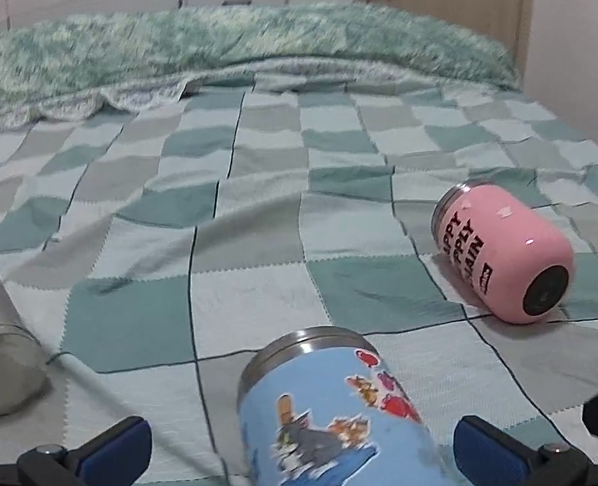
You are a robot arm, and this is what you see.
Input: How far away from the viewer does point <548, 207> sit? (in mm) Leave out the unit.
Output: 501
Input: Depth check: which is nearer the camera, point <231, 98> or point <32, 245>?
Output: point <32, 245>
Input: Point <581, 296> is how far from the camera? (in mm) Leave out the unit.
Output: 362
